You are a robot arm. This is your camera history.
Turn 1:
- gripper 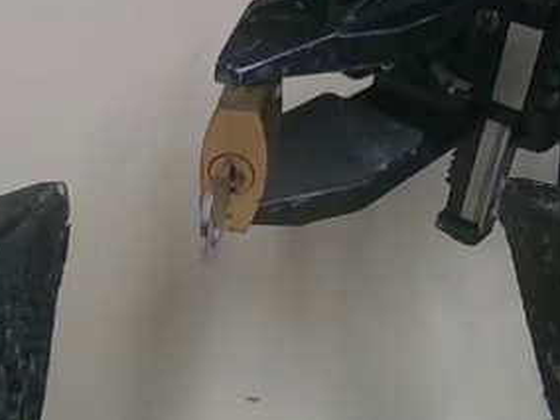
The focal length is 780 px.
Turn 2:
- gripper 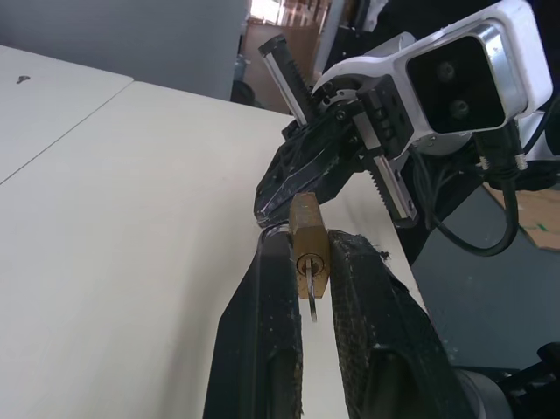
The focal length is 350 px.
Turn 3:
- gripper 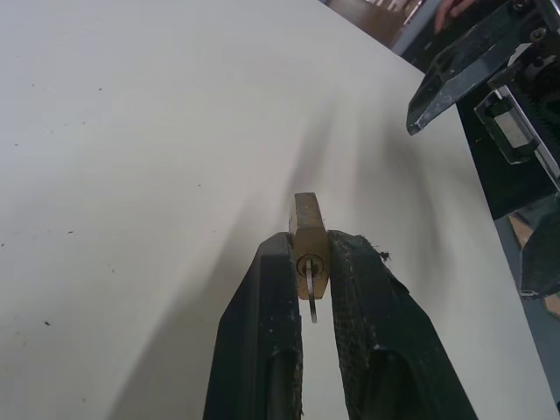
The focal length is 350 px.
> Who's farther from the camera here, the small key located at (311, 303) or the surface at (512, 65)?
surface at (512, 65)
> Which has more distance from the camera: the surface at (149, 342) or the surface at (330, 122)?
surface at (330, 122)
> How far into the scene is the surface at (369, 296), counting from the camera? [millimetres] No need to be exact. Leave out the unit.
68
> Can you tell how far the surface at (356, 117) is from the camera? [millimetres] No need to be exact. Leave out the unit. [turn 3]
296
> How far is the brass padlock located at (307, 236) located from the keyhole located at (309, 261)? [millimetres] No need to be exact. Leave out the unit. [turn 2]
7
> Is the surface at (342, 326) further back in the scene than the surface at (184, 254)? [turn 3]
Nope.
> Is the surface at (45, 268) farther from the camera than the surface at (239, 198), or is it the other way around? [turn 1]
surface at (239, 198)
